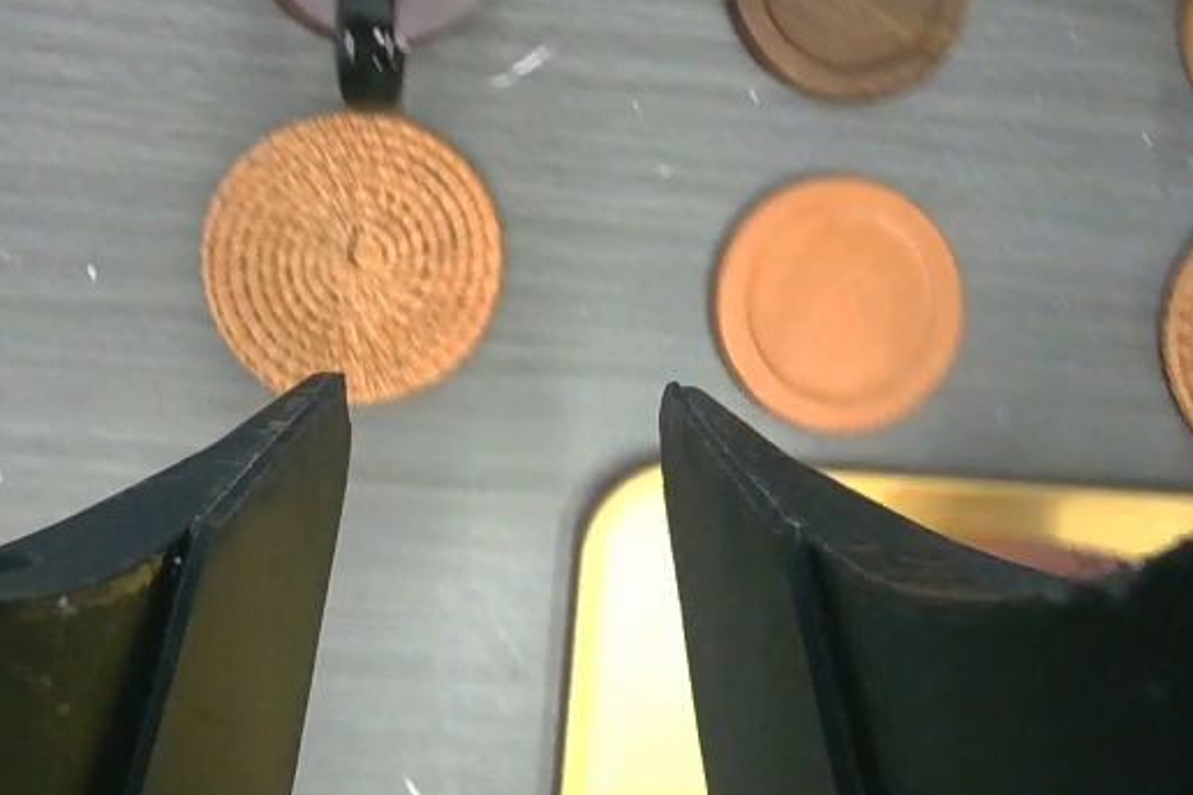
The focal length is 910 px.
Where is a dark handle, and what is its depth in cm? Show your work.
Location: (371, 61)
Endpoints: (336, 41), (396, 41)
Span in pixels = 396 - 336 = 60 px
Physical span ~ 1.5 cm
Distance = focal length * physical span / span in pixels = 910 * 1.5 / 60 = 22.8 cm
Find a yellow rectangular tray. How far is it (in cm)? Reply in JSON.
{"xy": [630, 791], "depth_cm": 30.7}
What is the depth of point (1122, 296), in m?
0.333
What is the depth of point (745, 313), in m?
0.312
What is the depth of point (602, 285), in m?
0.314
